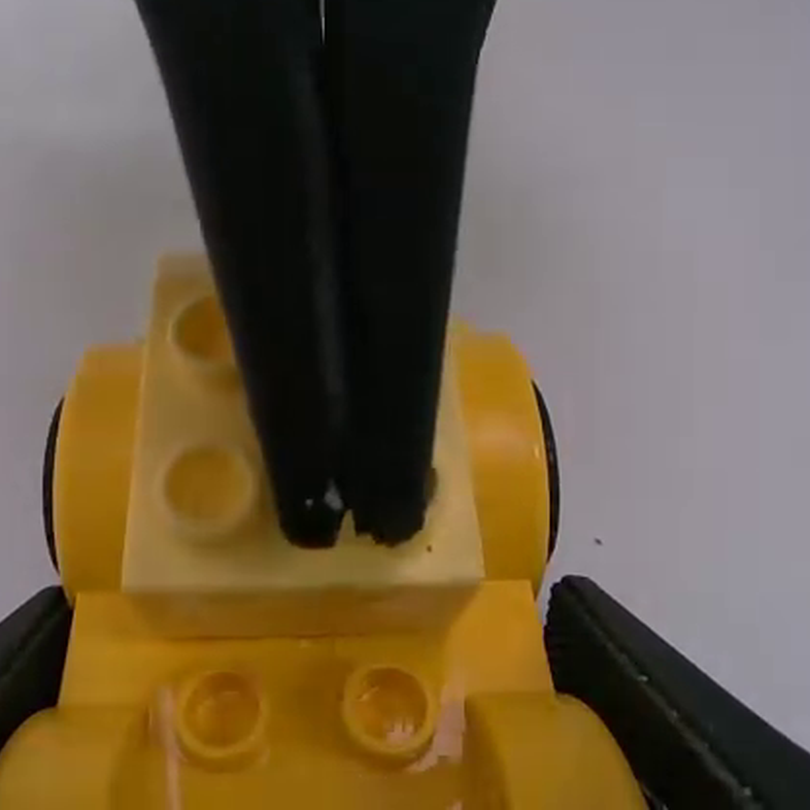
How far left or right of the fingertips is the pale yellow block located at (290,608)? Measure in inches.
left 0.1

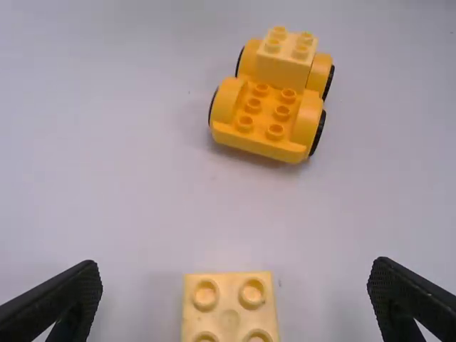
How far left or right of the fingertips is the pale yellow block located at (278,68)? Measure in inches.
right 1.0

